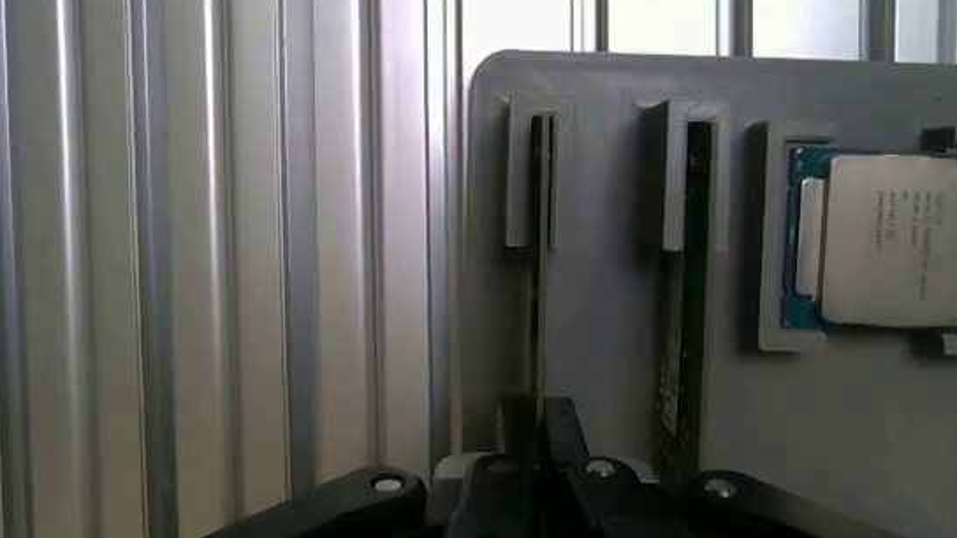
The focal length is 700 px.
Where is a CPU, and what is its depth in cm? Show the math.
Location: (894, 239)
Edges: (886, 328), (894, 154)
Span in the image = sqrt((894 - 886)**2 + (328 - 154)**2) = 174 px
True span ~ 4.3 cm
Distance from the camera = focal length * true span / span in the image = 700 * 4.3 / 174 = 17.3 cm
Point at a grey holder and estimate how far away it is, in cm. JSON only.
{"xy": [618, 94], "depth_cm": 18.1}
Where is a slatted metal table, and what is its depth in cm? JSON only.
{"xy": [180, 146], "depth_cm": 18.8}
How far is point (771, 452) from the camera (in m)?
0.184
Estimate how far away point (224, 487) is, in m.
0.190
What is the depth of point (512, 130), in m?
0.164
